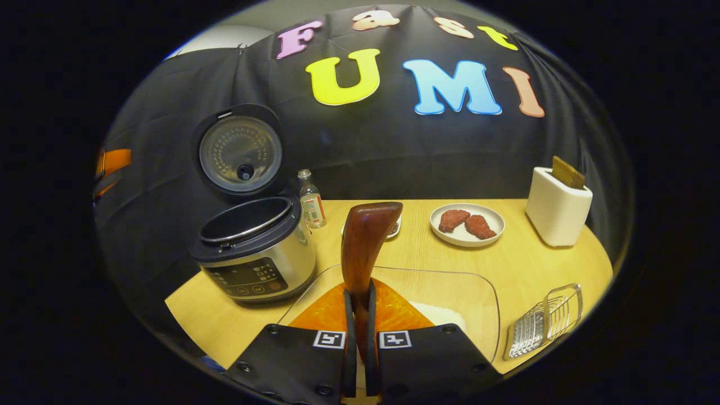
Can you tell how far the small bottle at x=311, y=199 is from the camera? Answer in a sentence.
From the viewpoint of this photo, the small bottle at x=311, y=199 is 51.4 centimeters away.
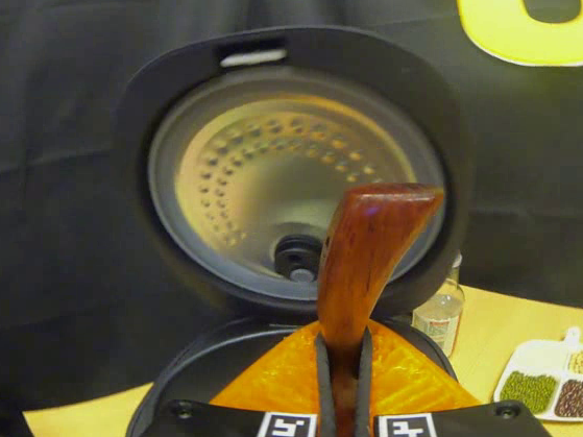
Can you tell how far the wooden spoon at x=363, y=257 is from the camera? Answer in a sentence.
From the viewpoint of this photo, the wooden spoon at x=363, y=257 is 9.4 centimeters away.
